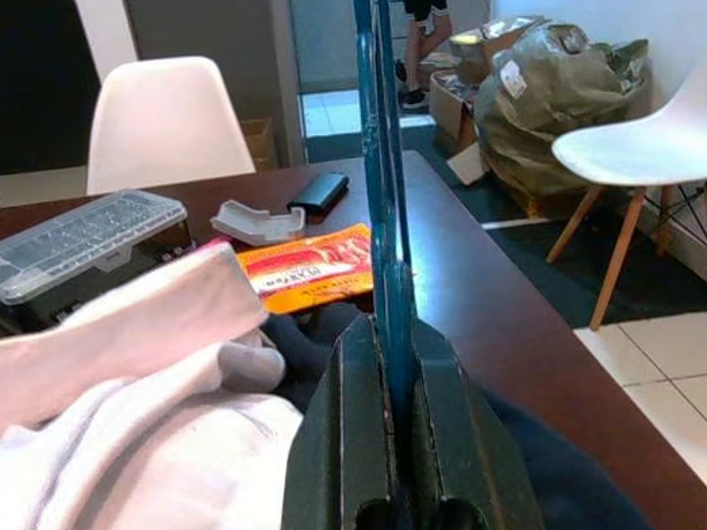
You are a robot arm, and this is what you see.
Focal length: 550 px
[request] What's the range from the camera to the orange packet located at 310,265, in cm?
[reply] 43.1
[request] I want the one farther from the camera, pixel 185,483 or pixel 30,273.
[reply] pixel 30,273
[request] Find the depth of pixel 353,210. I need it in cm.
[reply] 55.2
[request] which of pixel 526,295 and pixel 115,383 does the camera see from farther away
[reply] pixel 526,295
